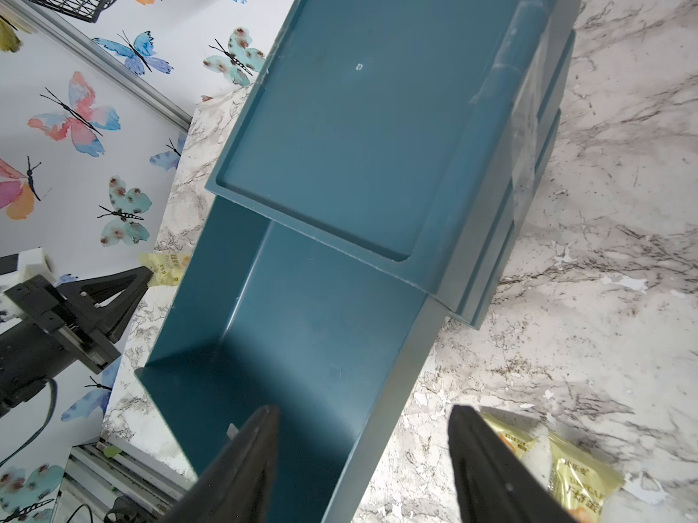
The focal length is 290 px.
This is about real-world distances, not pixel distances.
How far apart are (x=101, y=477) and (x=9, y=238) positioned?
433 millimetres

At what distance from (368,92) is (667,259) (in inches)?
11.71

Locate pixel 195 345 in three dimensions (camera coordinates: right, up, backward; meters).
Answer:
(-0.133, -0.068, -0.258)

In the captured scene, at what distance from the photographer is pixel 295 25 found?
221 millimetres

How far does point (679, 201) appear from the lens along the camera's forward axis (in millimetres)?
257

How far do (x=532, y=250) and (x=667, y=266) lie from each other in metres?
0.104

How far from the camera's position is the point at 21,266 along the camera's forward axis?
0.306 m

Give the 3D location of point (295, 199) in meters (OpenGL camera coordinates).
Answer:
(-0.032, 0.035, -0.175)

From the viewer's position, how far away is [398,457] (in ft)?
1.039

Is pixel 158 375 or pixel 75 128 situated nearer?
pixel 158 375

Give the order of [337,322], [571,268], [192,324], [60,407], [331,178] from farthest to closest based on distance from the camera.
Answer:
[60,407] → [571,268] → [192,324] → [337,322] → [331,178]

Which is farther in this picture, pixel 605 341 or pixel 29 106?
pixel 29 106

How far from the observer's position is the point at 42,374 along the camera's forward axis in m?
0.272

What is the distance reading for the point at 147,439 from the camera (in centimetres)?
51.7

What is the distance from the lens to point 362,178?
15.4cm

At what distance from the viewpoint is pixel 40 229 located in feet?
1.870

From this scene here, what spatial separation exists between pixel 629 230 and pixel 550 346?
0.126m

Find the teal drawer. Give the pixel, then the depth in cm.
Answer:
(298, 317), 23.8 cm
